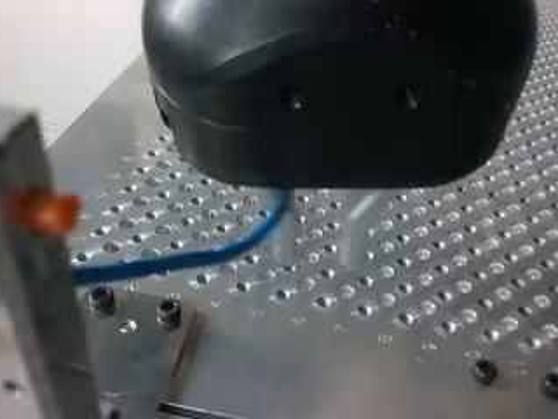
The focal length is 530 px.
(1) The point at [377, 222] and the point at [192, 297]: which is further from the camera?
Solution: the point at [377, 222]
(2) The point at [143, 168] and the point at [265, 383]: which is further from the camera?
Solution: the point at [143, 168]
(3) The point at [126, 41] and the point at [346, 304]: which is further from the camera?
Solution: the point at [126, 41]
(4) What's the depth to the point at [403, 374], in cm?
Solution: approximately 22.8cm
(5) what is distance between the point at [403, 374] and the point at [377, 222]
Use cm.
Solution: approximately 10.4cm
